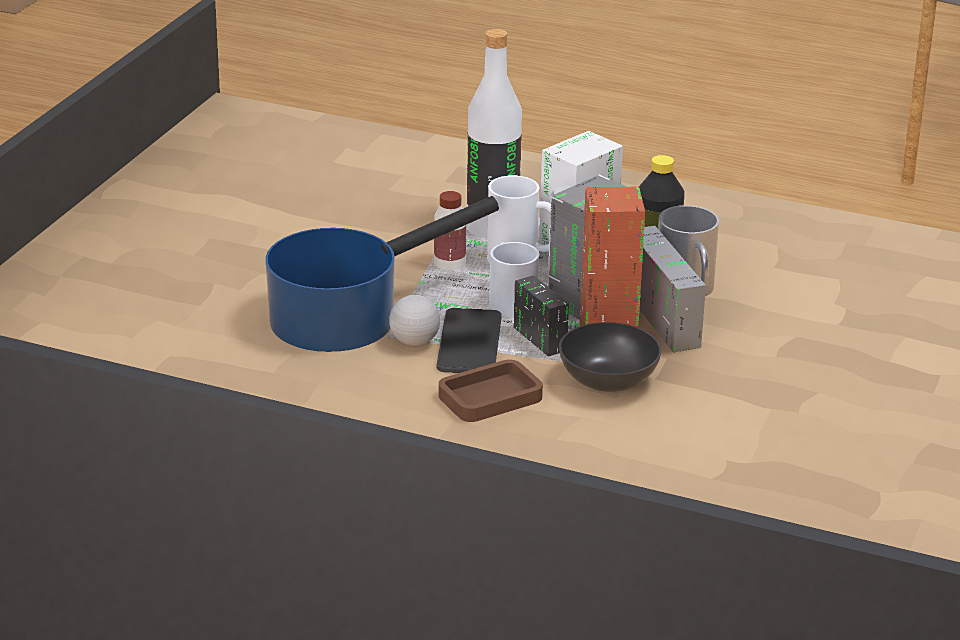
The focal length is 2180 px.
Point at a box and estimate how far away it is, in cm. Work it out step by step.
Position in the image: (612, 255)
Edge pixels: (610, 321), (615, 187)
Size in the image = √((615 − 610)² + (321 − 187)²) = 134 px
Actual size ≈ 17.5 cm
Depth = focal length × actual size / size in the image = 2180 × 17.5 / 134 = 284.7 cm
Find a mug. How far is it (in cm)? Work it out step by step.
Position in the image: (510, 270)
Edge pixels: (513, 316), (514, 242)
Size in the image = √((514 − 513)² + (316 − 242)²) = 74 px
Actual size ≈ 10.3 cm
Depth = focal length × actual size / size in the image = 2180 × 10.3 / 74 = 303.4 cm
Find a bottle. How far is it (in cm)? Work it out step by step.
Position in the image: (492, 128)
Edge pixels: (493, 179), (497, 29)
Size in the image = √((497 − 493)² + (179 − 29)²) = 150 px
Actual size ≈ 21.4 cm
Depth = focal length × actual size / size in the image = 2180 × 21.4 / 150 = 311.0 cm
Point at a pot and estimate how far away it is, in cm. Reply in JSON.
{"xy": [340, 267], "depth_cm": 297.3}
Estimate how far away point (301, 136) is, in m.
3.413
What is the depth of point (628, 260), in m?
2.798
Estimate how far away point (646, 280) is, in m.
2.914
